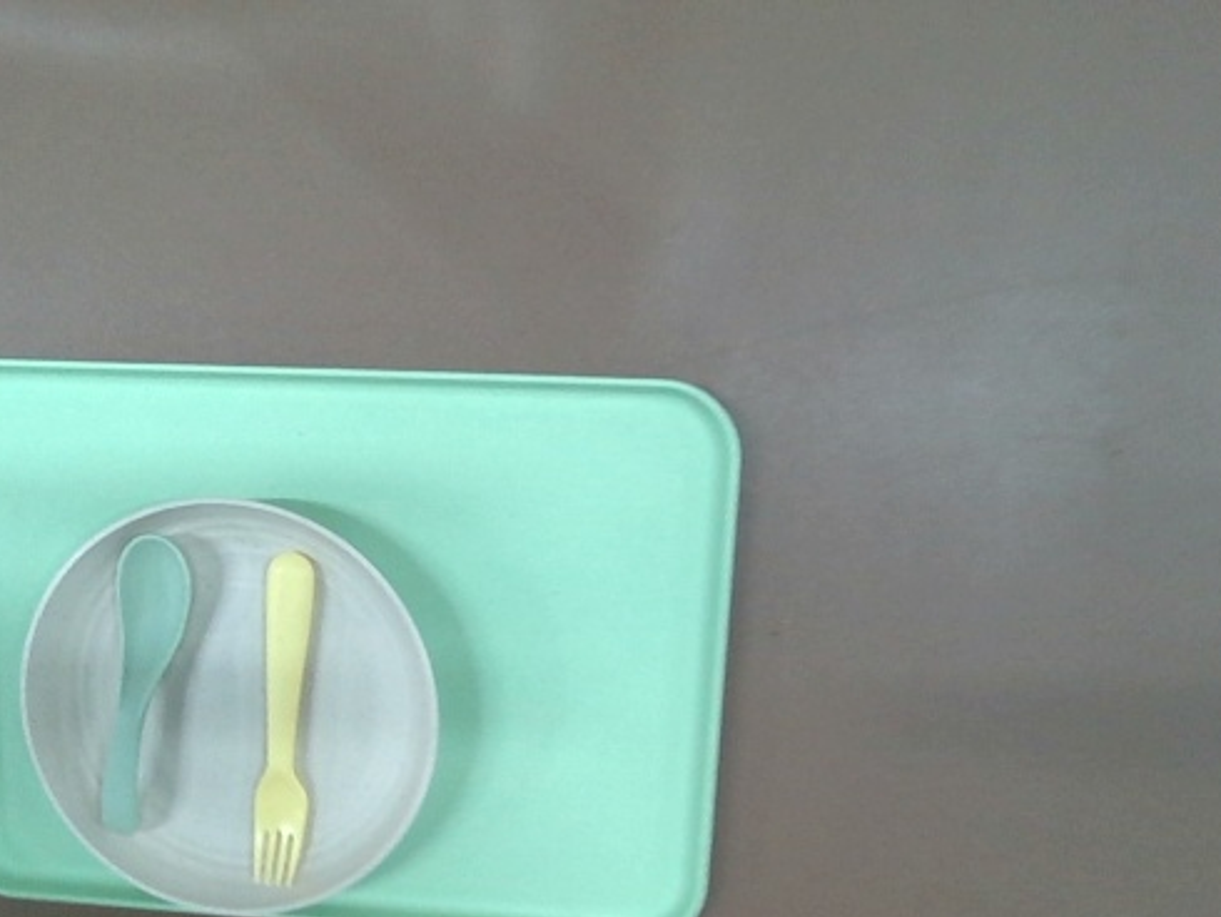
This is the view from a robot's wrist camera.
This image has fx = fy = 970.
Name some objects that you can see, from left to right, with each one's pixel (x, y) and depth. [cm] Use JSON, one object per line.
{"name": "teal spoon", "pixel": [153, 574], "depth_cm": 44.2}
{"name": "yellow fork", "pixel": [280, 796], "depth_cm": 46.4}
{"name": "white plate", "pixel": [370, 738], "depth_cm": 46.0}

